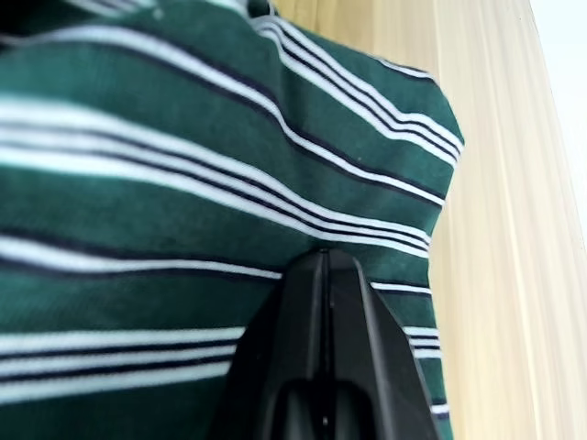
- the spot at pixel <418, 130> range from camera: 12.4 cm
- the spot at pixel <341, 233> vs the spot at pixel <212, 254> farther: The spot at pixel <341, 233>
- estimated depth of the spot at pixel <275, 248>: 8.6 cm
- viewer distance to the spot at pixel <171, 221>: 6.9 cm
